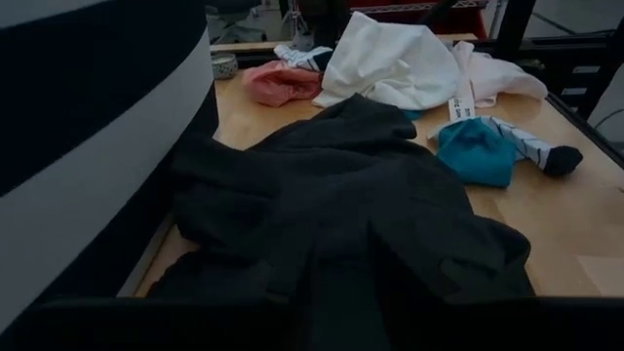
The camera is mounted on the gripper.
### How much distance separates the camera from point (268, 36), in inches? Number only.
128.7

### How much distance separates the camera from point (264, 265), in inches? Number only.
2.8

### How much distance separates the camera from point (346, 335), in inches? Number only.
7.2

### How much distance separates the camera from point (80, 163), in inches? Number only.
7.2

